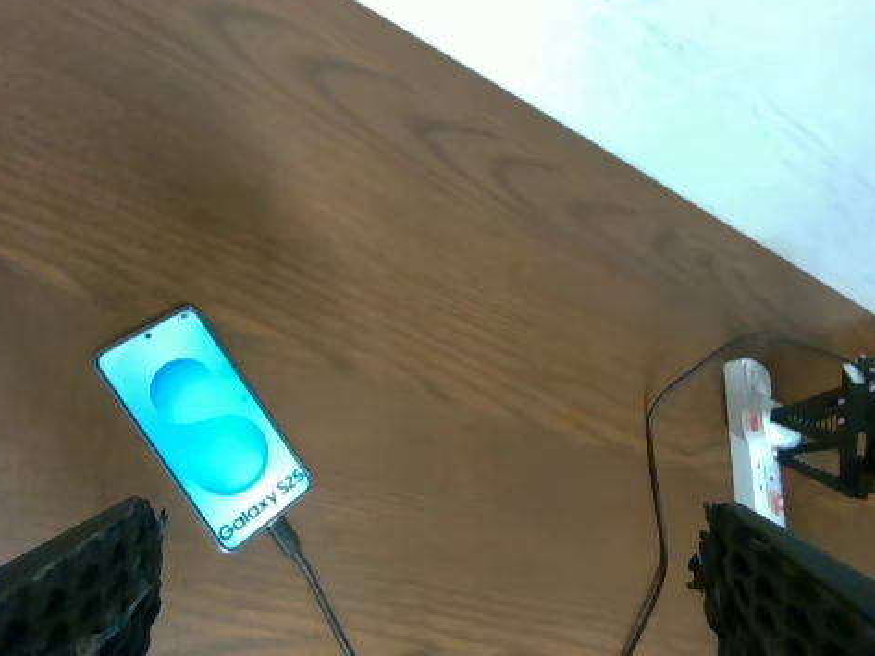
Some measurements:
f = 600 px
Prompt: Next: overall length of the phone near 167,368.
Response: 14.6 centimeters

